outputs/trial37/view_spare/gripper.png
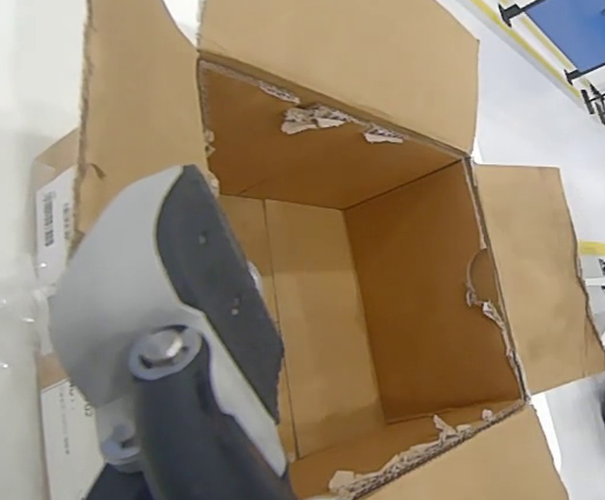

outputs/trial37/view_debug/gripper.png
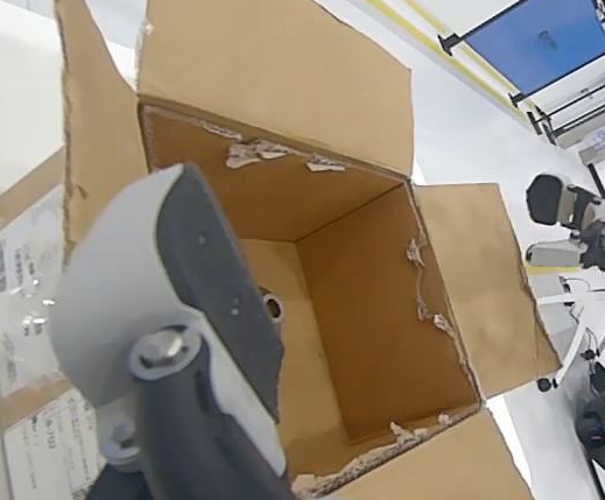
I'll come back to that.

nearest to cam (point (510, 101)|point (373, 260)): point (373, 260)
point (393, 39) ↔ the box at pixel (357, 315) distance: 271.9cm
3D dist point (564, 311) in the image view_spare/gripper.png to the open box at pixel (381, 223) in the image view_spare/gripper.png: 21.1cm
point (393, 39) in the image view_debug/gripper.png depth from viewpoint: 298.4cm
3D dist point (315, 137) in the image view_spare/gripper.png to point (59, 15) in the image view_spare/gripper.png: 20.7cm
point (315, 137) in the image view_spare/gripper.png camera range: 42.7cm
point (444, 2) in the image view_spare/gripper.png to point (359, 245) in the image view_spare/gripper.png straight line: 258.1cm
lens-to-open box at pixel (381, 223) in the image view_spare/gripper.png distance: 58.7cm
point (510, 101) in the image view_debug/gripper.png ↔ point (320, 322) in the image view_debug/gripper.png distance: 433.2cm
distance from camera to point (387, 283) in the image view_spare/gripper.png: 58.0cm
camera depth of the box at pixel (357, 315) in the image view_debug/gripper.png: 59.2cm
